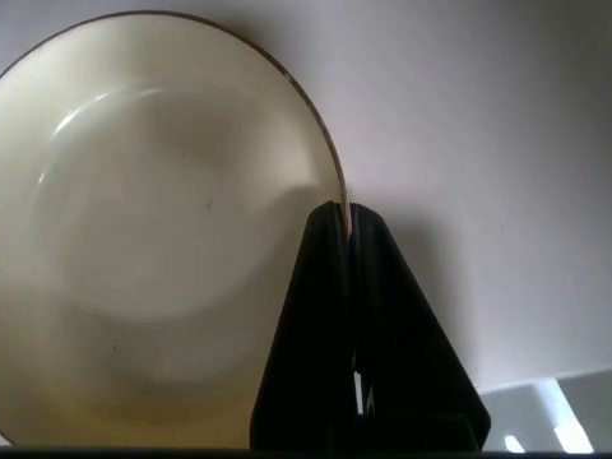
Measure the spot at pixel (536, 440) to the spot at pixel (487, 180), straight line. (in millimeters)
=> 102
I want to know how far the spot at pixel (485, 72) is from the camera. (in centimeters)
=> 16.8
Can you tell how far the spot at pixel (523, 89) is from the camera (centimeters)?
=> 16.3
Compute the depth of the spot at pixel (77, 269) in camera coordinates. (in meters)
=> 0.182
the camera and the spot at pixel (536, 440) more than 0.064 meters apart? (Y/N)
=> Y
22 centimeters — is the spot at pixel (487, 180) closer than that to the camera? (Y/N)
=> Y
